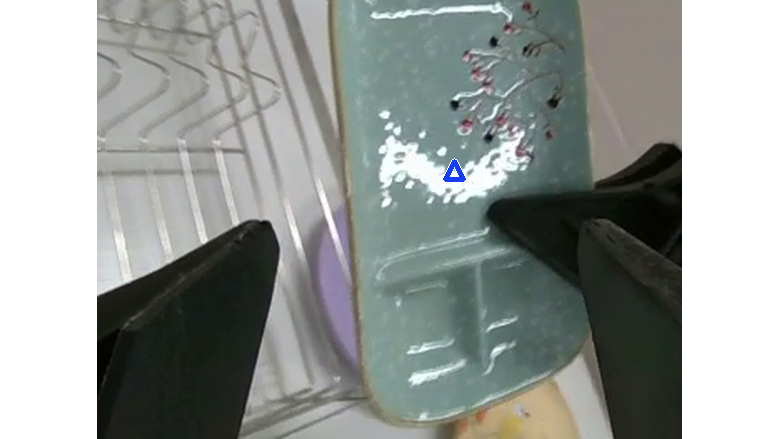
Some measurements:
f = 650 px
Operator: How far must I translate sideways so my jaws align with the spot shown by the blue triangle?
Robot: Right: 0.008 metres.
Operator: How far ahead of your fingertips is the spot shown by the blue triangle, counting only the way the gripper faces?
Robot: 0.106 metres.
